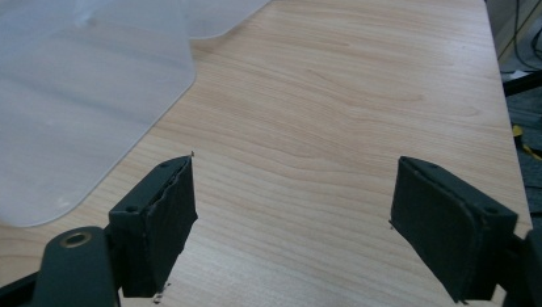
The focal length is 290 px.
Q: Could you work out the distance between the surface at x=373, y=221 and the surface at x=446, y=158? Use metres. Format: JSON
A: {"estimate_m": 0.076}
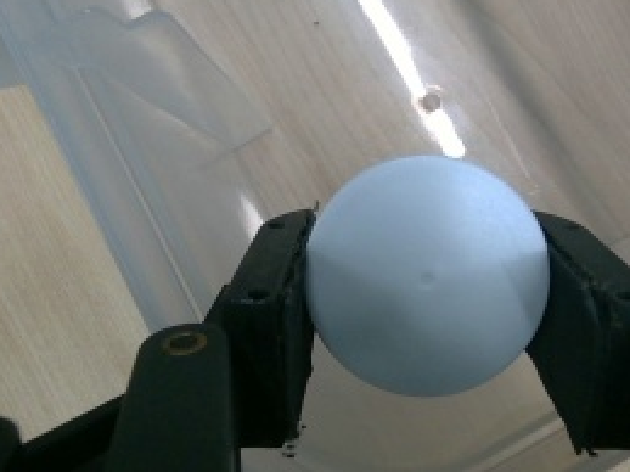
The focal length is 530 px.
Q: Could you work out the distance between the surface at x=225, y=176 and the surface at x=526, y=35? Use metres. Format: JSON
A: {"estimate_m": 0.116}
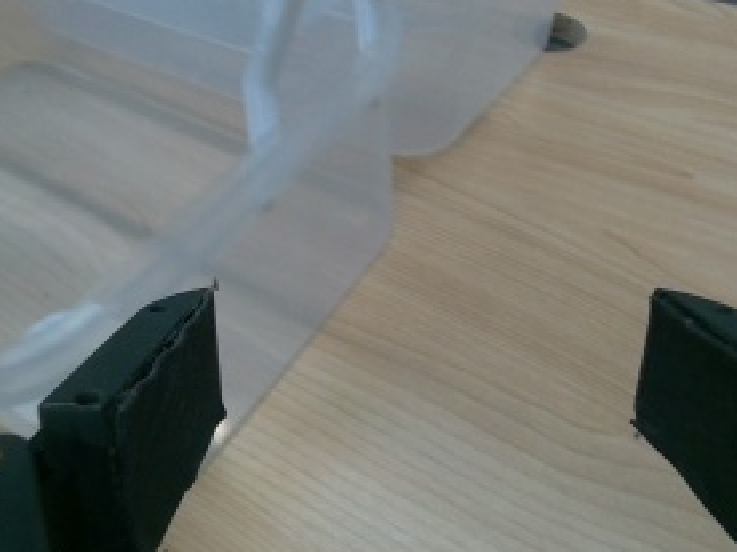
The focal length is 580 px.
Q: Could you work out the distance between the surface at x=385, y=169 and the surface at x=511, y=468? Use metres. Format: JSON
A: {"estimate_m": 0.128}
